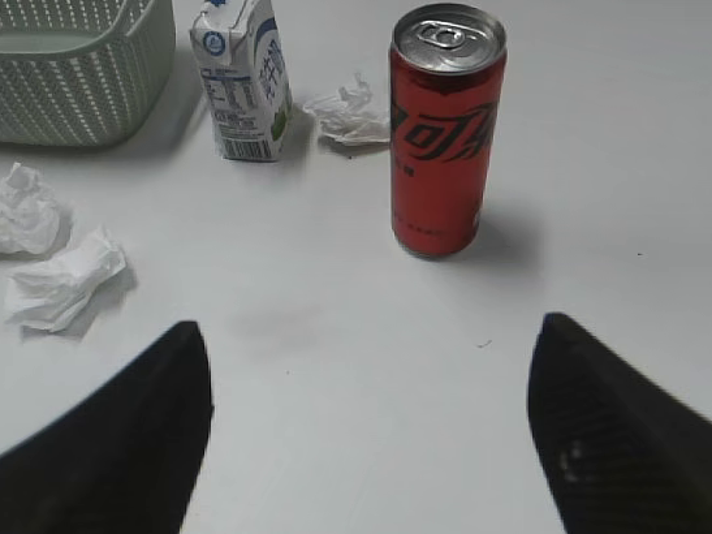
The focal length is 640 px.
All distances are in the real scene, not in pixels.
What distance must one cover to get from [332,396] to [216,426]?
62mm

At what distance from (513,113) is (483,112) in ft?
0.58

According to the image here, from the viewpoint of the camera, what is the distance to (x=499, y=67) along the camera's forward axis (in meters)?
0.29

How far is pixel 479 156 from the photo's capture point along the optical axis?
335mm

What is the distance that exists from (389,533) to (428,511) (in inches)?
0.83

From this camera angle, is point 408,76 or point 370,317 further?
point 370,317

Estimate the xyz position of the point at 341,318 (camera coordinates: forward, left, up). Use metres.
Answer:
(0.377, 0.008, -0.030)

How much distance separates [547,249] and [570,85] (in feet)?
0.54

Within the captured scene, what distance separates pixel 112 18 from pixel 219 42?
0.743 ft

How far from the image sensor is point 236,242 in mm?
414

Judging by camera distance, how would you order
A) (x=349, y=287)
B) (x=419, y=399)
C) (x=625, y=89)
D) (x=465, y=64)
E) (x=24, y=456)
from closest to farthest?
1. (x=24, y=456)
2. (x=465, y=64)
3. (x=419, y=399)
4. (x=349, y=287)
5. (x=625, y=89)

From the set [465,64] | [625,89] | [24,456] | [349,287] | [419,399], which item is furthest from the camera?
[625,89]

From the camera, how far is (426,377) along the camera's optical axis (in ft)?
1.16

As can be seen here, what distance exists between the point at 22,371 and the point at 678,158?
43.6 centimetres

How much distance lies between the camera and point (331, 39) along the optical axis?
53.5cm

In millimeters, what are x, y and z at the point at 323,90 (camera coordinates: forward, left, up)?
(498, 26, 139)

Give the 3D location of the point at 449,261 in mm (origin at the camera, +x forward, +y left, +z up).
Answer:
(396, -58, 4)

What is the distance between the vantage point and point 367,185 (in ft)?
1.43

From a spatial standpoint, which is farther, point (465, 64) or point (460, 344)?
point (460, 344)

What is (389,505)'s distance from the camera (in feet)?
1.03

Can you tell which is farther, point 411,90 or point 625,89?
point 625,89

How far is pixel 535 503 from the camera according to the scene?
1.019ft

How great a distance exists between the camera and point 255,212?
429 millimetres
